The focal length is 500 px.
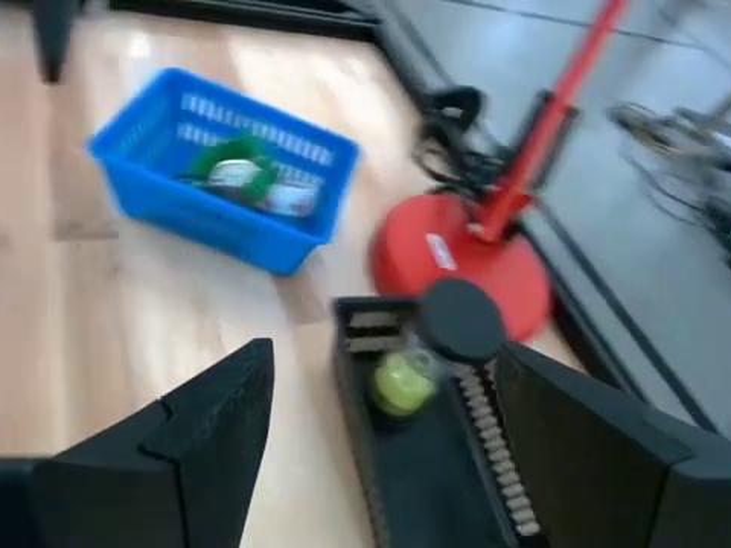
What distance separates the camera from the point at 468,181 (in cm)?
44.9

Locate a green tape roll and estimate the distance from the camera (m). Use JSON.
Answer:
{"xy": [232, 157], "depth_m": 0.358}

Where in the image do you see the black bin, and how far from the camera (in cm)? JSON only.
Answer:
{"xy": [422, 455], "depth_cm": 29.9}

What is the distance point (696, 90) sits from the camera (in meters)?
3.86

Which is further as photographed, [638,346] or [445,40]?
[445,40]

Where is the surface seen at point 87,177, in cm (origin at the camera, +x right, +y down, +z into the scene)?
(-19.5, -6.8, 33.6)

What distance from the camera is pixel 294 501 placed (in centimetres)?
25.8

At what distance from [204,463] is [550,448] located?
2.21 inches

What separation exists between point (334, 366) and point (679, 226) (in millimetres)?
2827

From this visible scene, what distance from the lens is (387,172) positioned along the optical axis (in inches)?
18.24

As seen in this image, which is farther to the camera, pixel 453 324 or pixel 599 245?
pixel 599 245

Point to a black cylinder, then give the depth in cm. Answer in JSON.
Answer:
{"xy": [462, 317], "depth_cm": 24.1}

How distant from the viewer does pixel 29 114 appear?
35.1cm

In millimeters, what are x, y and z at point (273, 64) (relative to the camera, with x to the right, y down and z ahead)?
(-96, -217, 508)

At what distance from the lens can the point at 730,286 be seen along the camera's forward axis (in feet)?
7.86

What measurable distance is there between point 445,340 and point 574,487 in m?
0.15

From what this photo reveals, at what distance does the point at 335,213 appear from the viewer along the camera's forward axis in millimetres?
318

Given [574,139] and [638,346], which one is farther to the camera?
[574,139]

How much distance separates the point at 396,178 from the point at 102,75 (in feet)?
0.88

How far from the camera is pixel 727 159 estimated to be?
3.15 m
